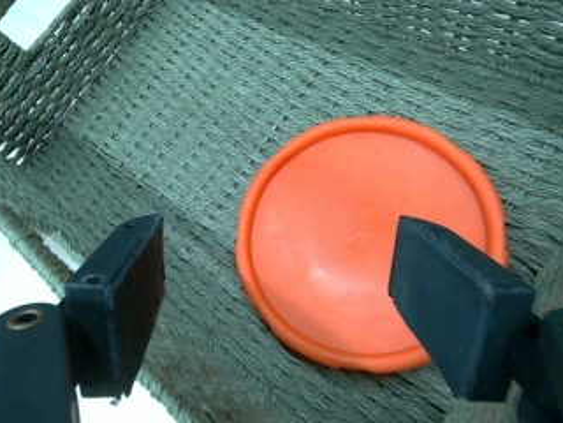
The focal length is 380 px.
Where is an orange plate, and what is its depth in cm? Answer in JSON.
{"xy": [370, 242], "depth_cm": 22.1}
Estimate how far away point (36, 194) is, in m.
0.298
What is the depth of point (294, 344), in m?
0.215
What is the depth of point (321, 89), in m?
0.284
